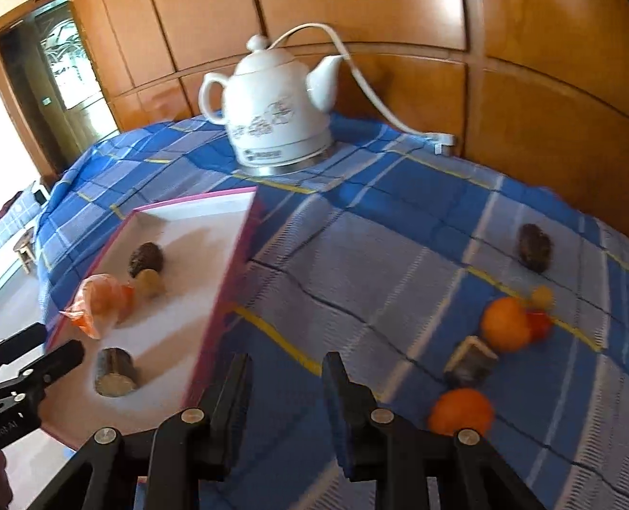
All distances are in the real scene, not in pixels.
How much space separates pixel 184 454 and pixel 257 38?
0.433 metres

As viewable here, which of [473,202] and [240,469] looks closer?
[240,469]

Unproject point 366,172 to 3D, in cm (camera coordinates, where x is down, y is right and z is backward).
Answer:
(-10.7, 6.7, -36.5)

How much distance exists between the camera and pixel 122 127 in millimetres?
1177

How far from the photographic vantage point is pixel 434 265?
251 millimetres

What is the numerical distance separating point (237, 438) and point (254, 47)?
427 mm

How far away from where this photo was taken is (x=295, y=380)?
18.7cm

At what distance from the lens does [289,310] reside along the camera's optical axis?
0.736ft

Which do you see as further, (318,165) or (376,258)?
(318,165)

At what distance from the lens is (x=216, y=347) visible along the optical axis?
20.2 cm

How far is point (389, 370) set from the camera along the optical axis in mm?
189

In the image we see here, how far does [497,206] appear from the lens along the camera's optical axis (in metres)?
0.302

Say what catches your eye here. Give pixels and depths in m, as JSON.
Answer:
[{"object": "blue plaid cloth", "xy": [368, 254], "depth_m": 0.266}]

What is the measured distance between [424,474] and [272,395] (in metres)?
0.143

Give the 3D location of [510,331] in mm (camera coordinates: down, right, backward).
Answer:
(49, 138, -167)

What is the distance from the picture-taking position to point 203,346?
0.597ft

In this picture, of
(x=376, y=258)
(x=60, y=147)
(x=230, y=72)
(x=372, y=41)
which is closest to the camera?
(x=376, y=258)

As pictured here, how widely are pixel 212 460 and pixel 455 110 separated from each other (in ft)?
1.573
